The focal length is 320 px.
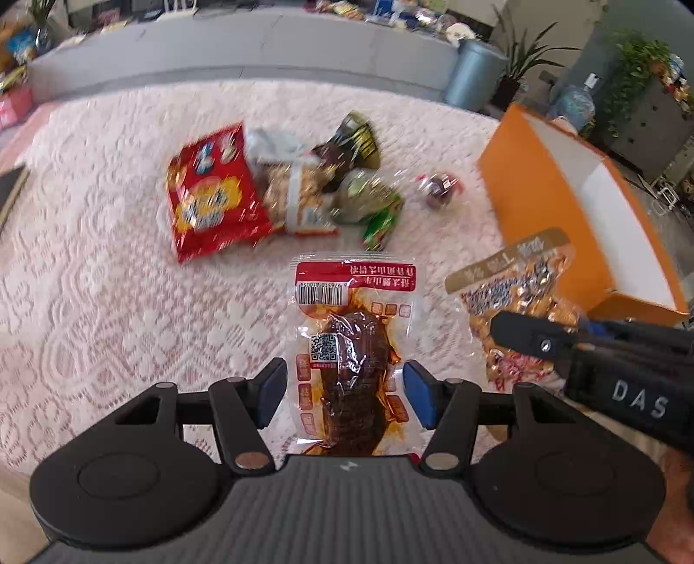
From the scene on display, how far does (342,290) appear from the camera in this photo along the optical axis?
13.4cm

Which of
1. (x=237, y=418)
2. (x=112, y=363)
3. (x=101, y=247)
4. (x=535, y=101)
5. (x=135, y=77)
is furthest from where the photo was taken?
(x=535, y=101)

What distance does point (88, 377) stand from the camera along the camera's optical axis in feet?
0.602

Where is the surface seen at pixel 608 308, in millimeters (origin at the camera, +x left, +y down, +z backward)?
(-216, 13, -205)

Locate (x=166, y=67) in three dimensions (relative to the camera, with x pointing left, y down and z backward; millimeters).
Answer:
(932, -1150, -1163)

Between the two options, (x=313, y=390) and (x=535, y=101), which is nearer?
(x=313, y=390)

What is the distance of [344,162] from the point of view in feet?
1.015

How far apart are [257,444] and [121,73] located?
77.14 inches

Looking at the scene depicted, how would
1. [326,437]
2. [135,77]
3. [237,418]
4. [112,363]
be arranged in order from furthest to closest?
[135,77] > [112,363] > [326,437] > [237,418]

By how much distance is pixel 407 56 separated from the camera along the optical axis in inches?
52.68

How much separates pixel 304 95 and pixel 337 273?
41.5cm

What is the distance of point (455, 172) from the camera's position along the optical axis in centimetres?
39.1

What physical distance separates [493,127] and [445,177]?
11.98 inches

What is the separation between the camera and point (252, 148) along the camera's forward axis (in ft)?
0.919

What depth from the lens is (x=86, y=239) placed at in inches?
9.26

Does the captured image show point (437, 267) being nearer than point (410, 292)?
No

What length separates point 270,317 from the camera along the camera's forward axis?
0.798 feet

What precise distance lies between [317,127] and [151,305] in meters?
0.298

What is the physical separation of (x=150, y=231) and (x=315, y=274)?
0.212 meters

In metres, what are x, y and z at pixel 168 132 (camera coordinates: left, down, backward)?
(0.229, -0.204, -0.331)

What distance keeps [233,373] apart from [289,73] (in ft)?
5.210

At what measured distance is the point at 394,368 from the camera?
126 mm

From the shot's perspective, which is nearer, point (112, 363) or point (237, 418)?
point (237, 418)
